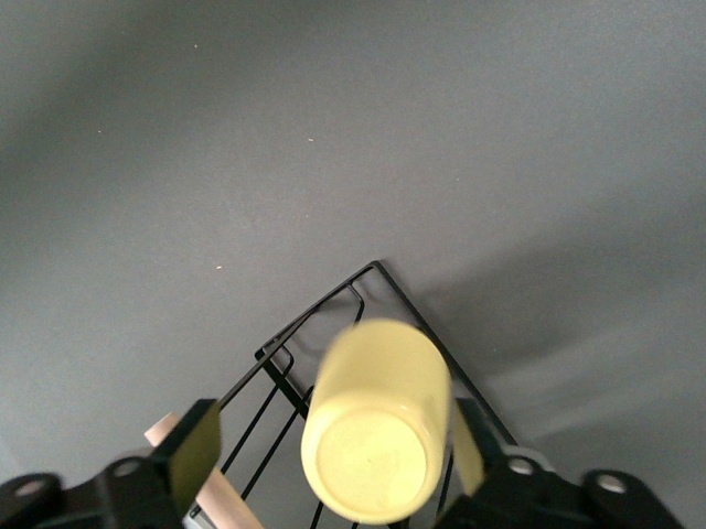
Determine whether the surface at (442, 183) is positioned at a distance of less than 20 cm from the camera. nope
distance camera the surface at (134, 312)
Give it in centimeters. 38.2 cm.
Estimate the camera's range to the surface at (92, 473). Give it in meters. Around 0.443 m.
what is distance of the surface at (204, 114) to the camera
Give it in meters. That's 0.322 m.
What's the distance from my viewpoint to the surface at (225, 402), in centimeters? The camera is 36.6 cm from the surface at (225, 402).
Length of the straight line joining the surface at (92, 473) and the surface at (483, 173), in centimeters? Roughly 48.4 cm in a straight line.
